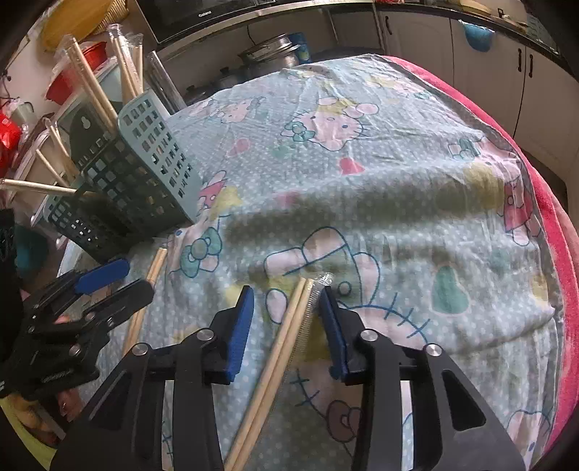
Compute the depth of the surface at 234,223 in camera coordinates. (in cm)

~16.1 cm

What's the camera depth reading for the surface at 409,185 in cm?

~12.8 cm

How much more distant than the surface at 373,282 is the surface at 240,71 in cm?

~64.2 cm

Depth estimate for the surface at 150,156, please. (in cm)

~14.3 cm

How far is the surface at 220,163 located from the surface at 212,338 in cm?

~20.4 cm

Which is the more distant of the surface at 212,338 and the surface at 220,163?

The surface at 220,163

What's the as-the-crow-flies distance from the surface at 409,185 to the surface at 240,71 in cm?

~97.9 cm

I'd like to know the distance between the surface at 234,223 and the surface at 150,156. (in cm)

~8.9 cm

